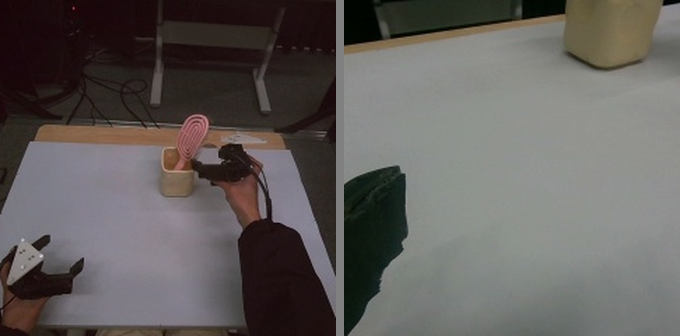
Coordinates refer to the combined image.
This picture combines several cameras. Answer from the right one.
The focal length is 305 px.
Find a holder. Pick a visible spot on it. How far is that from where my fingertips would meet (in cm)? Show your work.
Where the fingertips would meet: pixel (551, 188), depth ~ 11.4 cm
Holder: pixel (610, 31), depth ~ 30.9 cm
Ahead = object depth - fingertip depth = 30.9 - 11.4 = 19.5 cm
Right of the fingertips ~ 7.7 cm
Down from the fingertips ~ -14.7 cm
Total distance = sqrt(ahead**2 + right**2 + down**2) = sqrt(19.5**2 + 7.7**2 + (-14.7)**2) = 25.6 cm
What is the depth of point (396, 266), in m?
0.154
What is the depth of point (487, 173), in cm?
20.8
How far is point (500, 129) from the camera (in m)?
0.249
